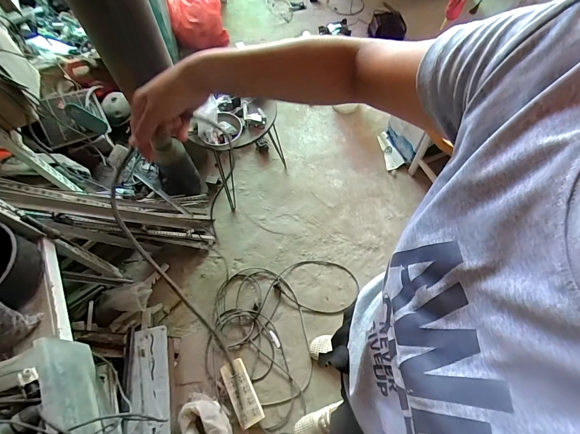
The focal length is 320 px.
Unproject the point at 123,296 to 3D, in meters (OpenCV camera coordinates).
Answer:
(-0.620, 0.300, 1.255)

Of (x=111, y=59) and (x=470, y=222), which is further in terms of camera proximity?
(x=111, y=59)

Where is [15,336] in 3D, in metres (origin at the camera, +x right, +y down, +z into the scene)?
(-0.669, 0.294, 0.838)

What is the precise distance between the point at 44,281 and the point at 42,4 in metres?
1.685

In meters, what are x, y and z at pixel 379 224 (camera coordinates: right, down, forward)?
(0.428, 0.037, 1.504)

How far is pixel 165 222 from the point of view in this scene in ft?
4.489

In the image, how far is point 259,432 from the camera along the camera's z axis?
1160 mm

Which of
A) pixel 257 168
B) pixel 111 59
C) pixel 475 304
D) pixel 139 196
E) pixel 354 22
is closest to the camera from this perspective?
pixel 475 304

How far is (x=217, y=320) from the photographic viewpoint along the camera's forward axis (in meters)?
1.338

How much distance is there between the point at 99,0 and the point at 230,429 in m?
1.400

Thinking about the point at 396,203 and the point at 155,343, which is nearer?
the point at 155,343

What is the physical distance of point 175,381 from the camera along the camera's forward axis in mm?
1237

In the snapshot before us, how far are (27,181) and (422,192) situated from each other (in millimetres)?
1651

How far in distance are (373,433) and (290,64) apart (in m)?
0.438

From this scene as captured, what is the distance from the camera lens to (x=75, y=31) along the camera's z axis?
1828 mm

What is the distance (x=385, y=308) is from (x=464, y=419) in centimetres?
11.4

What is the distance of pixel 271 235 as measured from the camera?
4.987 feet

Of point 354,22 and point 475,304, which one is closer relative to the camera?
point 475,304

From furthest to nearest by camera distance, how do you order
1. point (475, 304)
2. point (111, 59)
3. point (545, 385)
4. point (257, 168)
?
point (257, 168) → point (111, 59) → point (475, 304) → point (545, 385)

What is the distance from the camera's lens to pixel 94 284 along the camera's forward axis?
132.0 cm

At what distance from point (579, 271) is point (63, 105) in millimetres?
1812

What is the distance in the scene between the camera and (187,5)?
173.9 centimetres

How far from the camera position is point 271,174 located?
5.493 ft
